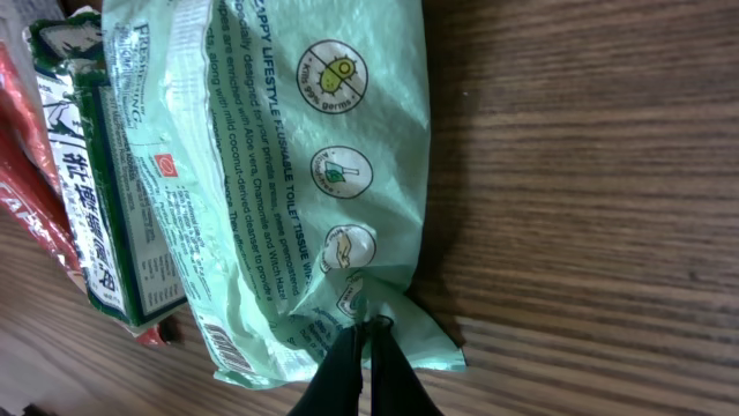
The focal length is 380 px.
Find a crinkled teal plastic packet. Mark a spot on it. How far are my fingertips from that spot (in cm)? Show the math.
Where the fingertips would meet: at (365, 344), depth ≈ 9.5 cm
Crinkled teal plastic packet: at (270, 88), depth ≈ 7.3 cm
Ahead = object depth - fingertip depth = 7.3 - 9.5 = -2.2 cm
Right of the fingertips ≈ -1.8 cm
Down from the fingertips ≈ -5.8 cm
Distance = √(ahead² + right² + down²) = √((-2.2)² + (-1.8)² + (-5.8)²) = 6.5 cm
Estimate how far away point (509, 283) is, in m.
0.090
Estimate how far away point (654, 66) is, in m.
0.063
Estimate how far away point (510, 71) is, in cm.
7.4
